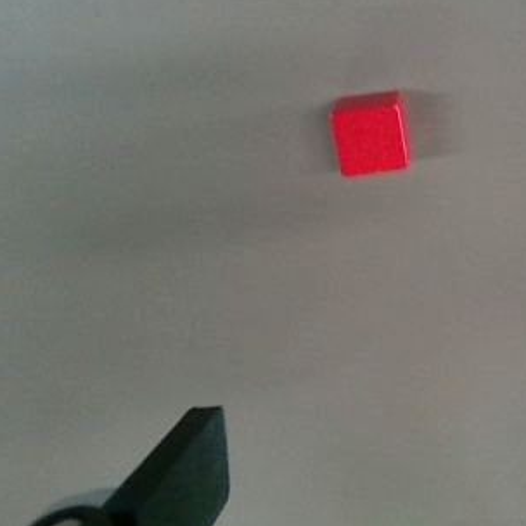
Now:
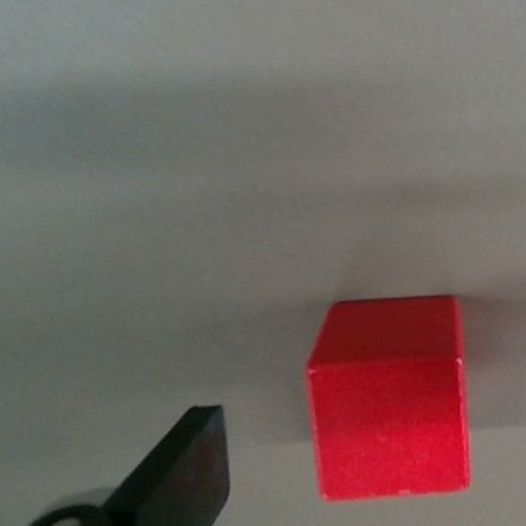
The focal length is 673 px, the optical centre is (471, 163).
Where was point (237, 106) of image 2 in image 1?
[284, 1]
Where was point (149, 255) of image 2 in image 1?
[248, 79]
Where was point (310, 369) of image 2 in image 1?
[331, 116]
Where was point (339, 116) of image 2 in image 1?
[334, 3]
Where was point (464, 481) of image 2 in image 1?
[405, 163]
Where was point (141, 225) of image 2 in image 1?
[243, 65]
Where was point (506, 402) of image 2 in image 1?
[431, 143]
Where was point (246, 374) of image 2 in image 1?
[300, 137]
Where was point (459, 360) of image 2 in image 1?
[397, 107]
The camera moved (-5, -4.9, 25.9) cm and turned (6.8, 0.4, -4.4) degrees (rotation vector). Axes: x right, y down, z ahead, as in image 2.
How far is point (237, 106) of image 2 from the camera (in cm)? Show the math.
In image 1: (284, 1)
Lens distortion: small
Without the rotation = (284, 1) rotated by (-6.8, -0.4, 4.4) degrees = (293, 70)
Shift in x = 293 − 237 = 56 px
Pixels from centre = 293 − 471 = -178 px
Depth = (focal length × move right − pixels from centre × move ahead) ÷ shift = (673 × (-5) − (-178) × 25.9) ÷ 56 = (-3365 − (-4610.2)) ÷ 56 = 1245.2 ÷ 56 = 22.2 cm
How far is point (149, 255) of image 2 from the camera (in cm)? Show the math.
In image 1: (248, 79)
Lens distortion: small
Without the rotation = (248, 79) rotated by (-6.8, -0.4, 4.4) degrees = (249, 142)
Shift in y = 142 − 255 = -113 px
Pixels from centre = 142 − 163 = -21 px
Depth = (focal length × move down − pixels from centre × move ahead) ÷ shift = (673 × (-4.9) − (-21) × 25.9) ÷ (-113) = (-3297.7 − (-543.9)) ÷ (-113) = -2753.8 ÷ (-113) = 24.4 cm
